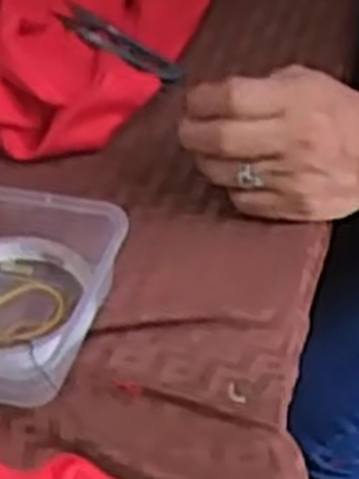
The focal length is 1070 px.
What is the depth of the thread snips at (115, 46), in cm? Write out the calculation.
Edge pixels: (64, 11), (177, 82)
True size ≈ 8.5 cm
Apparent size = sqrt((177 - 64)^2 + (82 - 11)^2) = 133 px
Distance = focal length * true size / apparent size = 1070 * 8.5 / 133 = 68.4 cm
